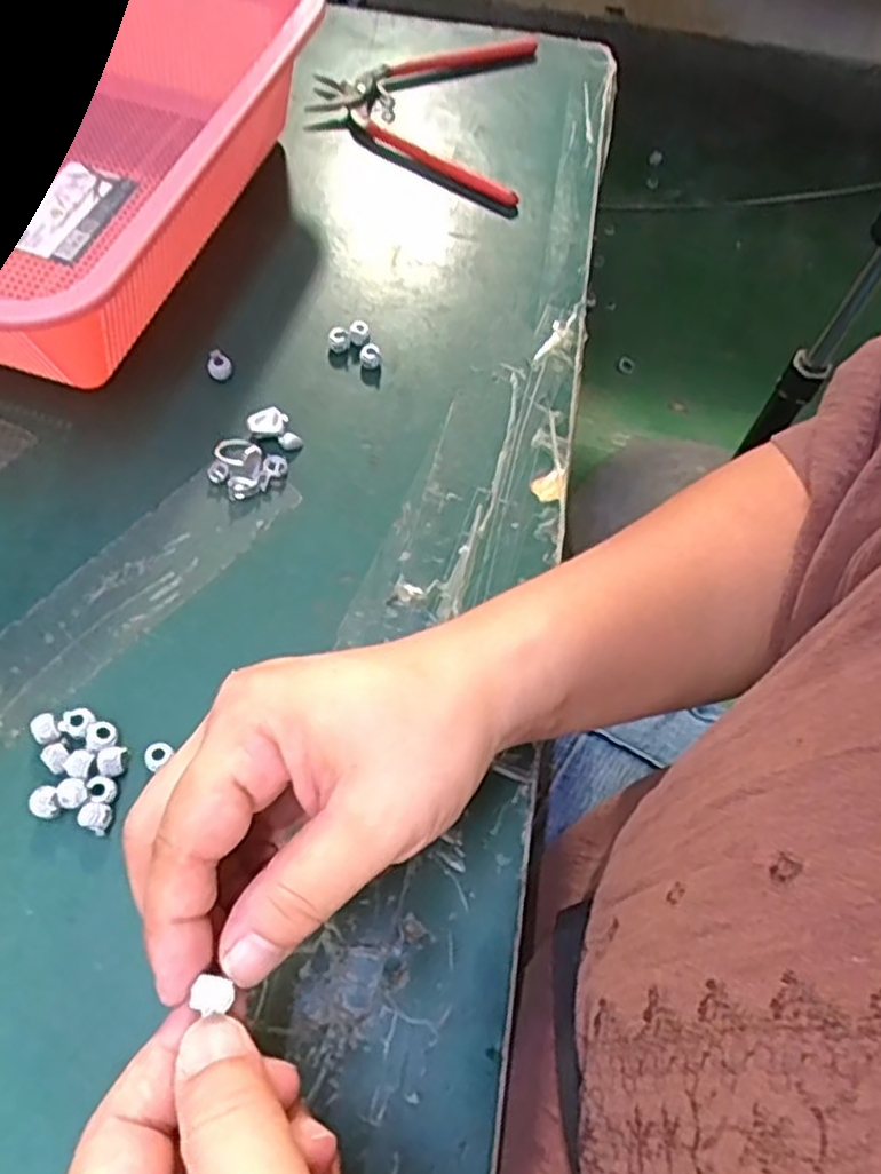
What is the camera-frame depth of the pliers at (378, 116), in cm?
46.8
